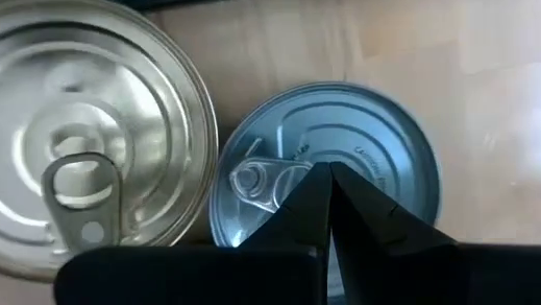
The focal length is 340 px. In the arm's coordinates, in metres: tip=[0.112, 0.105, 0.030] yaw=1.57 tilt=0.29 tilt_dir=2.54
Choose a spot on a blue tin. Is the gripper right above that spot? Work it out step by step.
Blue tin: pixel (367, 143)
Going straight down, the gripper lands at: (307, 152)
Gap right in the picture ≈ 0.021 m
Gap up in the picture ≈ 0.006 m
Picture right, in the arm's axes = (cos(yaw), sin(yaw)) = (cos(1.57), sin(1.57)) = (0.001, 1.000)
Picture up, in the arm's axes = (-sin(yaw), cos(yaw)) = (-1.000, 0.001)
Move = gap right × picture right + gap up × picture up = 0.021 × (0.001, 1.000) + 0.006 × (-1.000, 0.001) = (-0.006, 0.021) m
Goal = tip + move = (0.112, 0.105) + (-0.006, 0.021) = (0.106, 0.126) m
Distance to move = √((-0.006)² + 0.021²) = 0.022 m
Lined up (within 0.02 m)? 0.022 ≥ 0.02, so no
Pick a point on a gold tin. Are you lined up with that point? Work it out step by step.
Gold tin: pixel (80, 127)
Going straight down, the gripper lands at: (307, 152)
Gap right in the picture ≈ -0.090 m
Gap up in the picture ≈ 0.014 m
Picture right, in the arm's axes = (cos(yaw), sin(yaw)) = (cos(1.57), sin(1.57)) = (0.001, 1.000)
Picture up, in the arm's axes = (-sin(yaw), cos(yaw)) = (-1.000, 0.001)
Move = gap right × picture right + gap up × picture up = -0.090 × (0.001, 1.000) + 0.014 × (-1.000, 0.001) = (-0.014, -0.090) m
Goal = tip + move = (0.112, 0.105) + (-0.014, -0.090) = (0.098, 0.015) m
Distance to move = √((-0.014)² + (-0.090)²) = 0.091 m
Lined up (within 0.02 m)? 0.091 ≥ 0.02, so no
